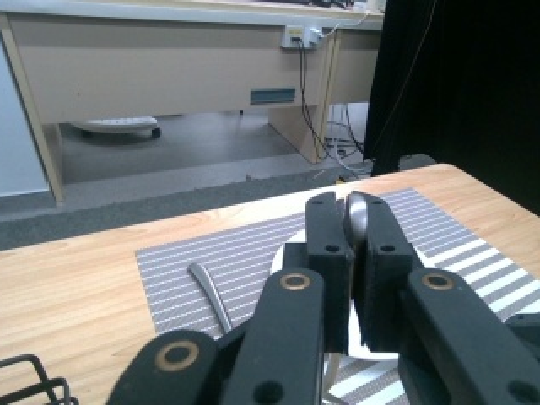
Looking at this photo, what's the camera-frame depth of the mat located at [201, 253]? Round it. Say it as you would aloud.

Forty-five centimetres.

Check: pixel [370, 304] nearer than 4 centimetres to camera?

No.

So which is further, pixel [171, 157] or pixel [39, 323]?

Pixel [171, 157].

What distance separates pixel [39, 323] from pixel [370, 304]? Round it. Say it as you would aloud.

Thirty-seven centimetres.

